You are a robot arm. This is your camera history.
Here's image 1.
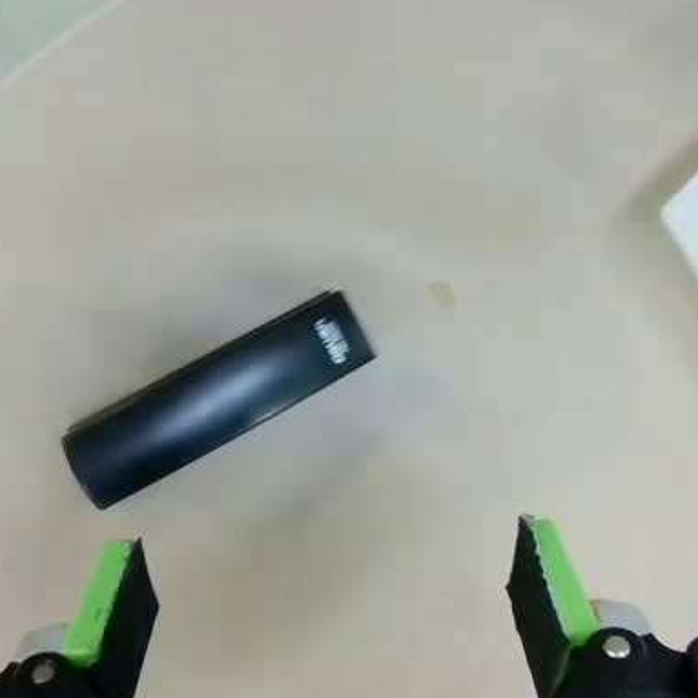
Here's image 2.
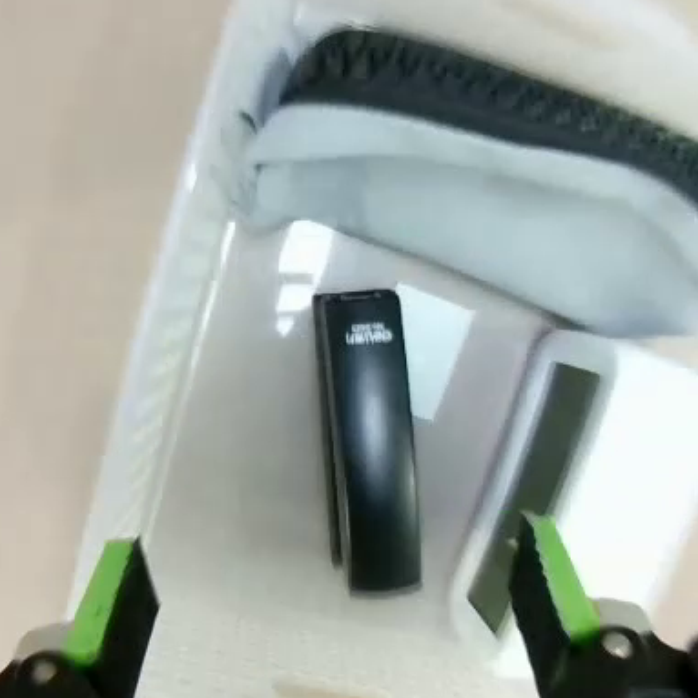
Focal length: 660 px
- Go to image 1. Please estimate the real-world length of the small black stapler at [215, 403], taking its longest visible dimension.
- 10.9 cm
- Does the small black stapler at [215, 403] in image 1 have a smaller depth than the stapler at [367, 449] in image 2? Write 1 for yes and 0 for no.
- 1
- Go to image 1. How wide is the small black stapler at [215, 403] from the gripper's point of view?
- 2.9 cm
